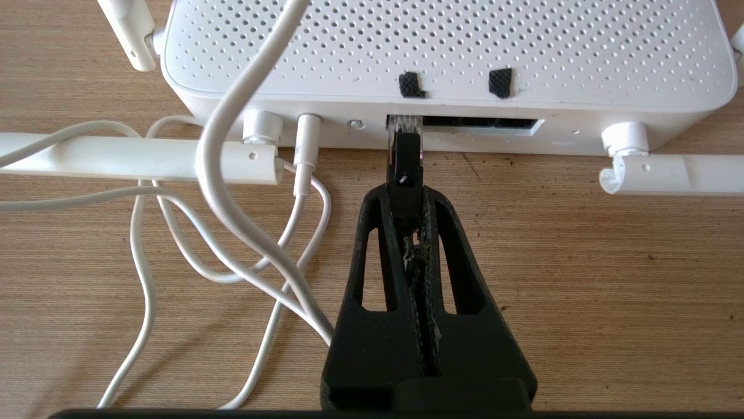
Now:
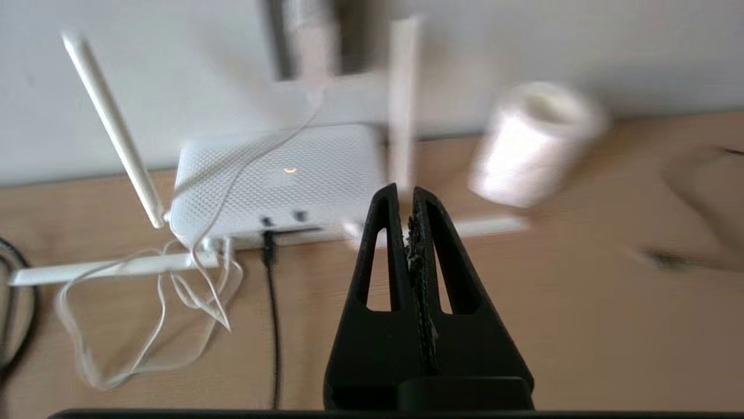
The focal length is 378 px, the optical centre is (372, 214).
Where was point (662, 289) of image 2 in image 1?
out of view
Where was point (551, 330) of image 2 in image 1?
out of view
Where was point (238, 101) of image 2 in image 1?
out of view
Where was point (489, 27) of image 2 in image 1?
out of view
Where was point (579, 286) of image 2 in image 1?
out of view
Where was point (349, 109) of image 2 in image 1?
out of view
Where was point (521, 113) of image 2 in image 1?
out of view
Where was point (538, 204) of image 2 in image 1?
out of view
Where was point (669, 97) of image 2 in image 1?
out of view
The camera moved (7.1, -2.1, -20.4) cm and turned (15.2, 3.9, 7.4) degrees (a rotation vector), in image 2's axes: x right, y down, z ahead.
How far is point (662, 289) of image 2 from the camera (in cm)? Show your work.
In image 1: out of view, so can't triangulate
Depth by eye: about 33.7 cm
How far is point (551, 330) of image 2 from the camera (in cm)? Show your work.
In image 1: out of view, so can't triangulate
Depth by eye: about 32.0 cm
